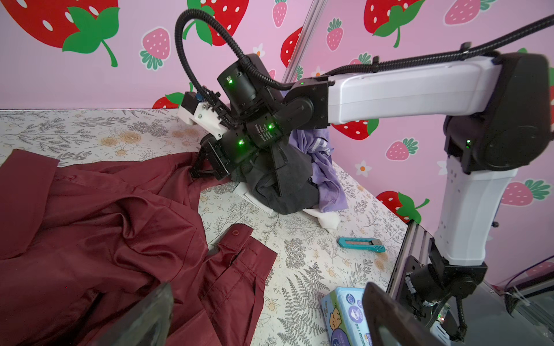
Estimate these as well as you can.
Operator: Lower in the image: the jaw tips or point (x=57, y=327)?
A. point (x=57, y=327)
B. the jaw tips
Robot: A
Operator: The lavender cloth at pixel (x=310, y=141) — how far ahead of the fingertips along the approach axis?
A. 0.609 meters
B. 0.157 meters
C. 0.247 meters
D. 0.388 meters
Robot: D
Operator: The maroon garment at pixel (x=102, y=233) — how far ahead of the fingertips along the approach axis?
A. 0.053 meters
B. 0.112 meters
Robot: B
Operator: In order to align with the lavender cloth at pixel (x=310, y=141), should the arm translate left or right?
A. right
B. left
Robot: A
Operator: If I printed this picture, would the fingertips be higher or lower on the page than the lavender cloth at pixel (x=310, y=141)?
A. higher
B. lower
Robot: B
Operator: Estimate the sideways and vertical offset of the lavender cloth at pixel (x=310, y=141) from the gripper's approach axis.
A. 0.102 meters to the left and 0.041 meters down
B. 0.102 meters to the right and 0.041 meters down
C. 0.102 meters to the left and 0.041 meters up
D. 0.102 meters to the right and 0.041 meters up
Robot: B
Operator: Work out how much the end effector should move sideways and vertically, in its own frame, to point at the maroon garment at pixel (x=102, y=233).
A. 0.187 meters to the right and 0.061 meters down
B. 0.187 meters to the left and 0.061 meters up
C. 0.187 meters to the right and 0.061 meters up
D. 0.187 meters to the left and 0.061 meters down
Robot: D
